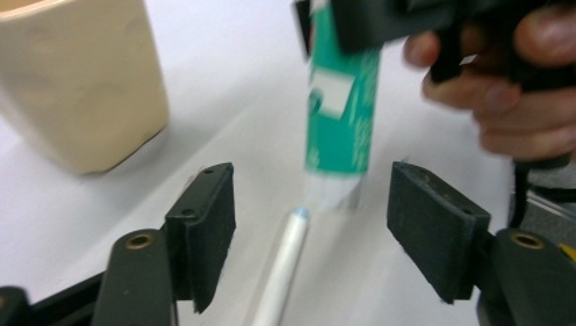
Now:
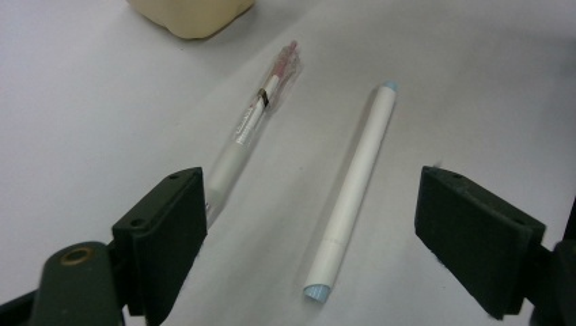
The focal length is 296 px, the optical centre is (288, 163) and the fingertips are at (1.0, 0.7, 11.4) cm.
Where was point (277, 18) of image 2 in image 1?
[191, 138]
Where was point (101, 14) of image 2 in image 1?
out of view
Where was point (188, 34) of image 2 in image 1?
[85, 167]
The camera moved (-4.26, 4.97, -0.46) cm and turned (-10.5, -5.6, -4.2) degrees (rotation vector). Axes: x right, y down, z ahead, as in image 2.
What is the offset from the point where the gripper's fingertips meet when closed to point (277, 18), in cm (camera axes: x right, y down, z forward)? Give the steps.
Same point in image 1: (191, 138)
Lens distortion: small
Corrected for the turn = (191, 138) rotated by (10.5, 5.6, 4.2) degrees = (224, 77)
Shift in y = 77 − 18 = 59 px
Pixels from centre = 77 − 163 = -86 px
Depth = (focal length × move down − pixels from centre × move ahead) ÷ shift = (296 × 4.97 − (-86) × (-0.46)) ÷ 59 = (1471.12 − 39.56) ÷ 59 = 1431.56 ÷ 59 = 24.3 cm
Right of the camera = (x − centre x) × depth ÷ focal length = (277 − 288) × 24.3 ÷ 296 = -0.9 cm
Down from the camera = (y − centre y) × depth ÷ focal length = (18 − 163) × 24.3 ÷ 296 = -11.9 cm
Offset = (right, down, depth) − fingertips = (-0.9, -11.9, 24.3) − (1.0, 0.7, 11.4) = (-1.9, -12.6, 12.9) cm
Would closing now pinch that exact spot? no
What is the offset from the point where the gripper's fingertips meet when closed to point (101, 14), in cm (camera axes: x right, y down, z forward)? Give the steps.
Same point in image 1: out of view, so can't triangulate
Depth by eye ≈ 22.5 cm
Right of the camera ≈ -14.4 cm
Down from the camera ≈ -11.5 cm
Offset = (right, down, depth) − fingertips = (-14.4, -11.5, 22.5) − (1.0, 0.7, 11.4) = (-15.4, -12.2, 11.1) cm
Would closing now pinch that exact spot? no
